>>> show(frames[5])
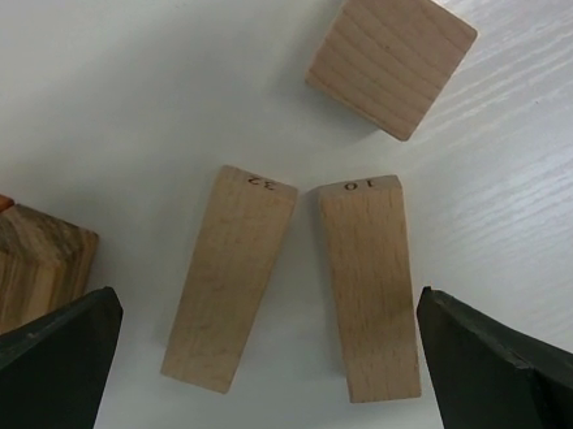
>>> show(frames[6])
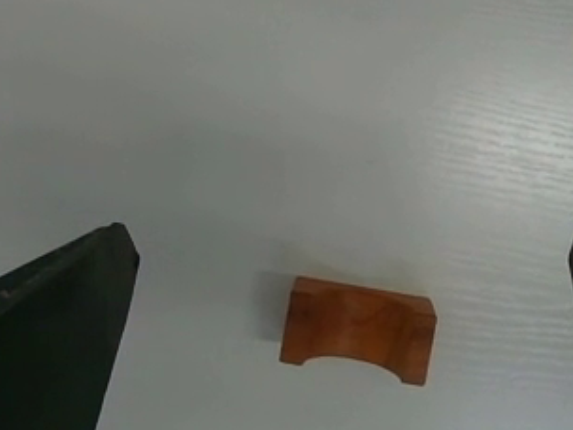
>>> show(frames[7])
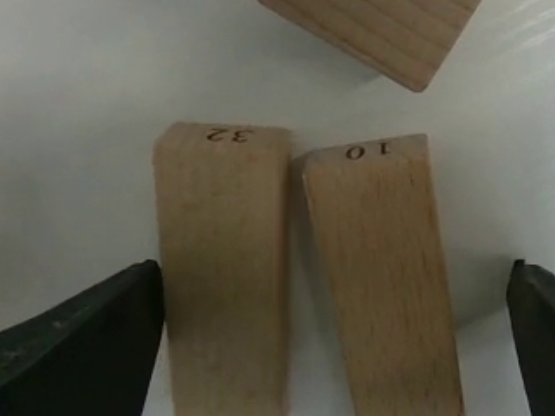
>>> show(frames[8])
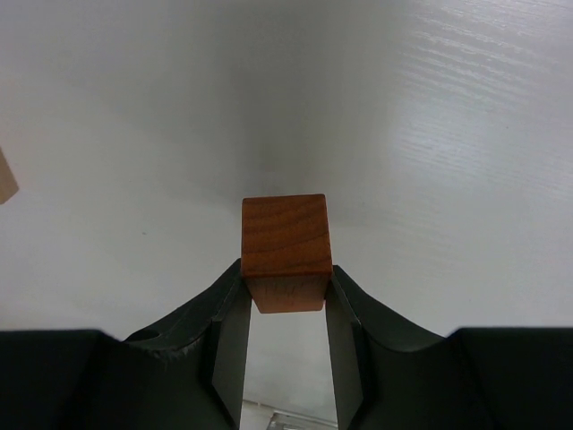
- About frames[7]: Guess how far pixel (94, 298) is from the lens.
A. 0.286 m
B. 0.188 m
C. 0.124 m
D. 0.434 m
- C
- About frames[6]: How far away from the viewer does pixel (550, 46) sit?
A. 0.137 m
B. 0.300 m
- B
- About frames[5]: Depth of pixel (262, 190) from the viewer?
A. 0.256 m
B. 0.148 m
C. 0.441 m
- B
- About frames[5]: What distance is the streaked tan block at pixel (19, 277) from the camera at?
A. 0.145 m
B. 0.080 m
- A
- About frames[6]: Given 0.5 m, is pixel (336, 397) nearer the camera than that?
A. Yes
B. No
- A
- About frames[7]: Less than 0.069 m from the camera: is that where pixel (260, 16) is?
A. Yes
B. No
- B
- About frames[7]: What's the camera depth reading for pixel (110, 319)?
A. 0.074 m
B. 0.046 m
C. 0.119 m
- C
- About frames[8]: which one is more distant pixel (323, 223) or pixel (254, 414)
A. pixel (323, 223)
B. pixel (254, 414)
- B
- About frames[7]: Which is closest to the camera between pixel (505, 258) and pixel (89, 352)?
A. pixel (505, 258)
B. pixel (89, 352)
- B
